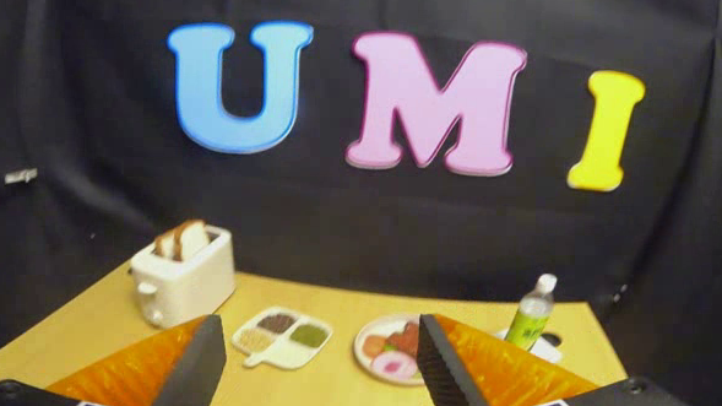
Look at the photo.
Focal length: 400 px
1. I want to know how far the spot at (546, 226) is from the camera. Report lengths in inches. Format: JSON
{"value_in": 34.4}
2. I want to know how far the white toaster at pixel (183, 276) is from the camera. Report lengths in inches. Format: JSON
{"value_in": 26.3}
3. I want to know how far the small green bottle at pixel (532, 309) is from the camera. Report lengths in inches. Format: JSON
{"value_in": 23.7}
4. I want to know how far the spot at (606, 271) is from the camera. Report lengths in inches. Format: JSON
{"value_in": 35.8}
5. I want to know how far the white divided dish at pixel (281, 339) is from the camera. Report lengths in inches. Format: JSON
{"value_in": 28.2}
